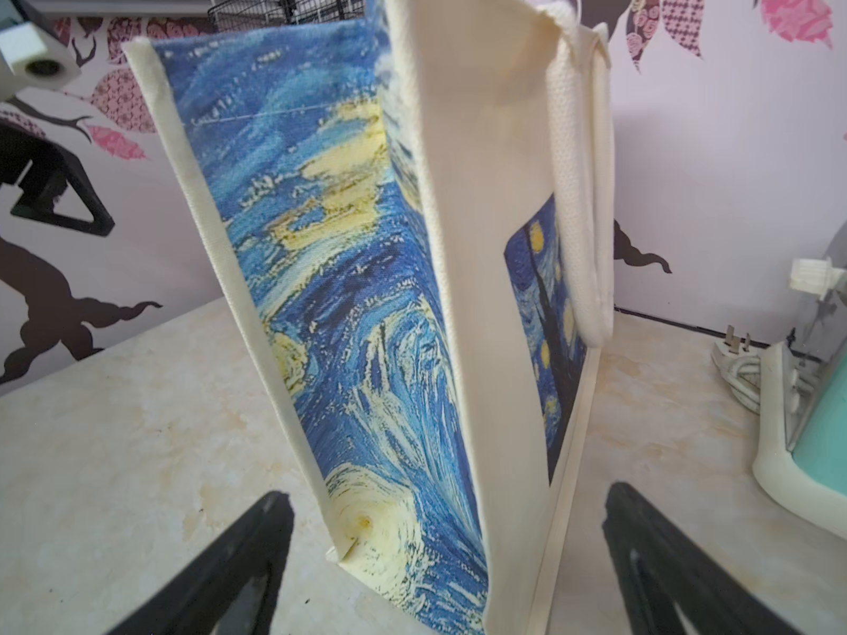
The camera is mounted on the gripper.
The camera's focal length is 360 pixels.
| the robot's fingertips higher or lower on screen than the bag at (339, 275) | lower |
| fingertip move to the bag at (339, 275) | left by 5.5 cm, then up by 2.4 cm, then forward by 9.7 cm |
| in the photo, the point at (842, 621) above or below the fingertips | below |
